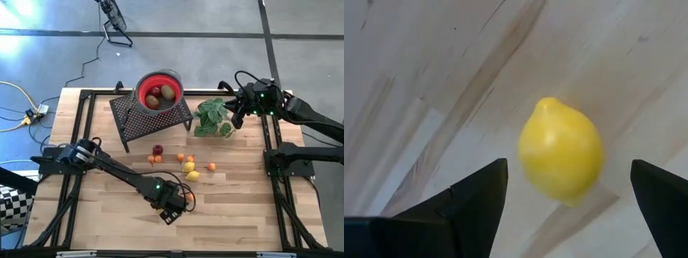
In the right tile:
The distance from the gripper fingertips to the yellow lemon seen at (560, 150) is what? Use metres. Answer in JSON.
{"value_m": 0.013}
